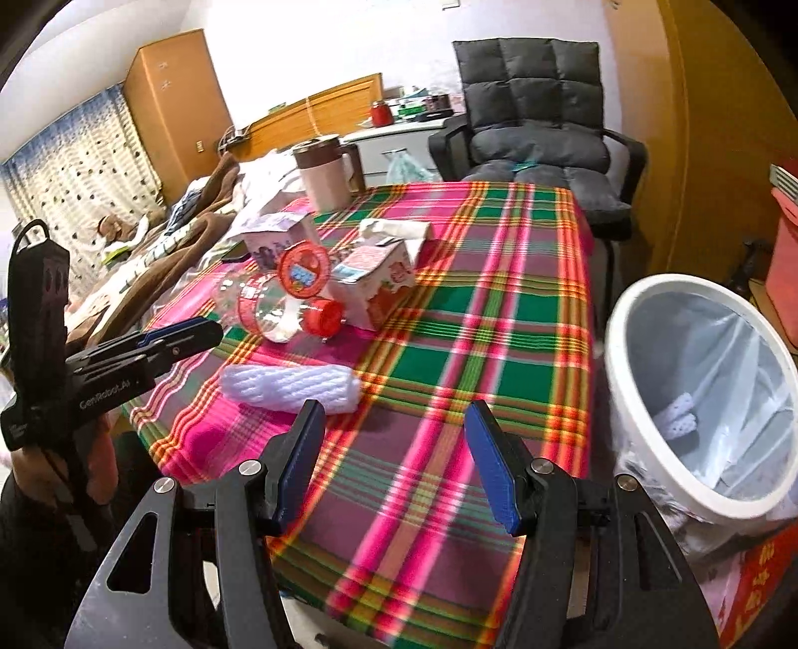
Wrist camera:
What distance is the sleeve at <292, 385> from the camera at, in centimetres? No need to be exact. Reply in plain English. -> Looking through the camera, the sleeve at <292, 385> is about 20cm away.
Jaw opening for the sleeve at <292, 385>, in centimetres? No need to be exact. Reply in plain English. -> To fit around the sleeve at <292, 385>, the fingers should spread 3cm.
